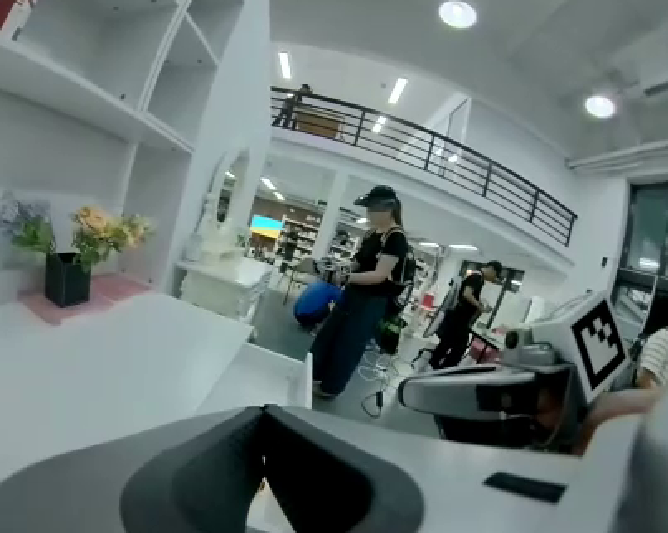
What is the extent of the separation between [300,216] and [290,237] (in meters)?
0.494

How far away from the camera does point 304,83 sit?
4.575 metres

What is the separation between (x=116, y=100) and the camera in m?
0.340

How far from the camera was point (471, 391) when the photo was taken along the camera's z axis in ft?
0.530

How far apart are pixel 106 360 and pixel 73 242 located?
29.7 cm

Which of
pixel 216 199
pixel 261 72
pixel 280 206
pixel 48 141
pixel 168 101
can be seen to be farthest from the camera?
pixel 280 206

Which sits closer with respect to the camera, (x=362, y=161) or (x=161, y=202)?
(x=161, y=202)

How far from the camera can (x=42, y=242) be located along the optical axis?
32.0 cm

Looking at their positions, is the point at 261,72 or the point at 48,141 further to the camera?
the point at 261,72

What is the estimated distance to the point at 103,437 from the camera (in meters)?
0.197

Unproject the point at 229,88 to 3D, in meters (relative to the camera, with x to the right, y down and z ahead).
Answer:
(-0.544, -1.073, 1.234)

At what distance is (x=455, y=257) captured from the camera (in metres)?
5.474

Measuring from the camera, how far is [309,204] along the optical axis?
4786 mm

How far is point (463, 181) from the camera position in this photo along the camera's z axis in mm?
4861

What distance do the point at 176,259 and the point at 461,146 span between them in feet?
17.840

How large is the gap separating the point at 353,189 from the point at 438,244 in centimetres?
211.6

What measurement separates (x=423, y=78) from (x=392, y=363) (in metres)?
5.337

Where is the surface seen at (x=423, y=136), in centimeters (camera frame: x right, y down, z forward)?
(181.9, -250.7, 475.8)

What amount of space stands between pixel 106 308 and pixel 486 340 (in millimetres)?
3614

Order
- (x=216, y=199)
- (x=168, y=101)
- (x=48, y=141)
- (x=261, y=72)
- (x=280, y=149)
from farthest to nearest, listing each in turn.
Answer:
(x=280, y=149) > (x=261, y=72) > (x=216, y=199) > (x=168, y=101) > (x=48, y=141)

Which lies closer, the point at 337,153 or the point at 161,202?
the point at 161,202

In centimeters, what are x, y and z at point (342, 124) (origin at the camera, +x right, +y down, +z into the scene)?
(25.0, -261.4, 446.2)

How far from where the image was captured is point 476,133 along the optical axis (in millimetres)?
4768
